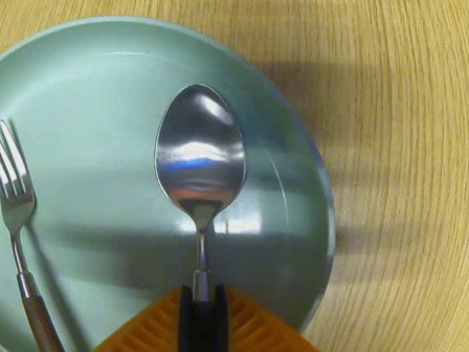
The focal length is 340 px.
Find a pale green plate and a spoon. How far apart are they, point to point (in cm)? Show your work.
Pale green plate: pixel (82, 85), depth ~ 16.9 cm
Spoon: pixel (198, 148), depth ~ 14.9 cm
Gap in the image plane ~ 7.3 cm
Depth gap = 16.9 - 14.9 = 2.0 cm
Straight-line distance = sqrt(gap in the image plane**2 + depth gap**2) = sqrt(7.3**2 + 2.0**2) = 7.6 cm
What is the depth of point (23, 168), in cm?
16.9
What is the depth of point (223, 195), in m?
0.147
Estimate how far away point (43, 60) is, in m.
0.162
